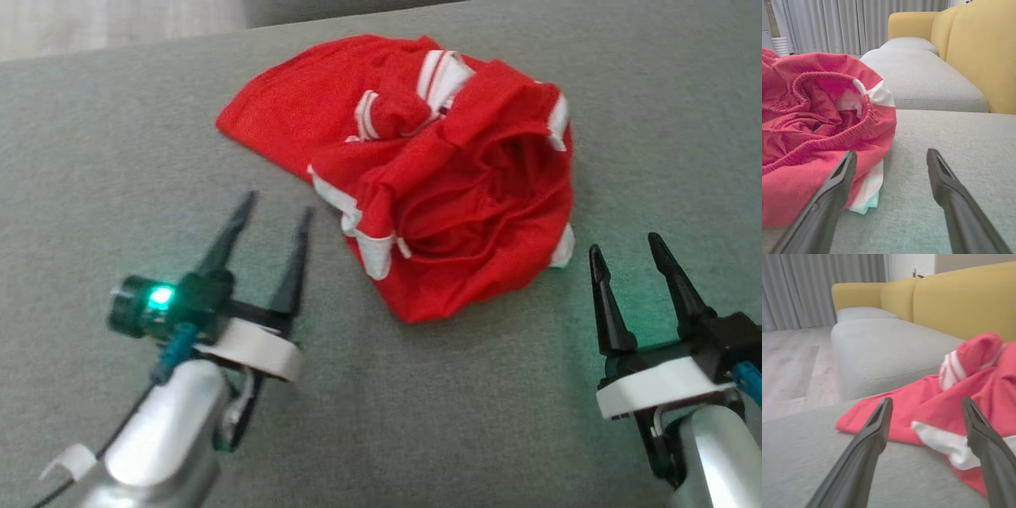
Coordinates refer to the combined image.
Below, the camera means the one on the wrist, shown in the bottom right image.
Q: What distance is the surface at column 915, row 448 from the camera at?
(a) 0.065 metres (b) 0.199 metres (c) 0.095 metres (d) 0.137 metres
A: b
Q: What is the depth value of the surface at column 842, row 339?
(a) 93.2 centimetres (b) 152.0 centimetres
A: a
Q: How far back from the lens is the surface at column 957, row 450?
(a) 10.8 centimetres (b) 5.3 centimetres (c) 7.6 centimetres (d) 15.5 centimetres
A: d
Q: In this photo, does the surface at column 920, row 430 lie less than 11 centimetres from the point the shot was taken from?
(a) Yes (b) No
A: b
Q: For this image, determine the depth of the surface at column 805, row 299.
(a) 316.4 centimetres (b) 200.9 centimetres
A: a
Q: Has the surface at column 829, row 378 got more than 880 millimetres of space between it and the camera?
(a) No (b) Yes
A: b
